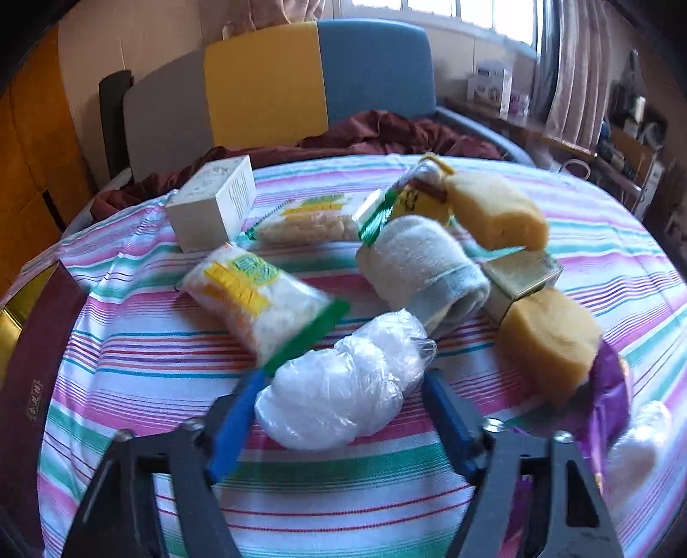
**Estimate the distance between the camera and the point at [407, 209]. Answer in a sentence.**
The point at [407, 209] sits about 18.8 cm away.

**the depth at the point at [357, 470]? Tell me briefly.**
9.9 cm or so.

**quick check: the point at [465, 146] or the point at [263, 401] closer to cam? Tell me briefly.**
Should be the point at [263, 401].

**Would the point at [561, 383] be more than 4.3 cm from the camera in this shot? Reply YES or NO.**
YES

